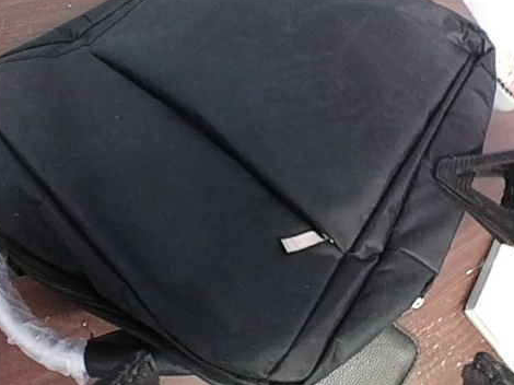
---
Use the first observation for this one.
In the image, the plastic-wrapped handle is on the left.
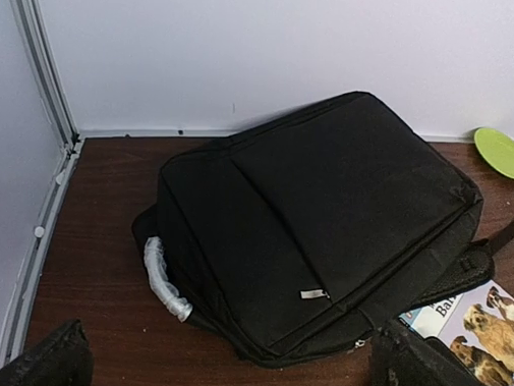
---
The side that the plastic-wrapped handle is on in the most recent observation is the left.
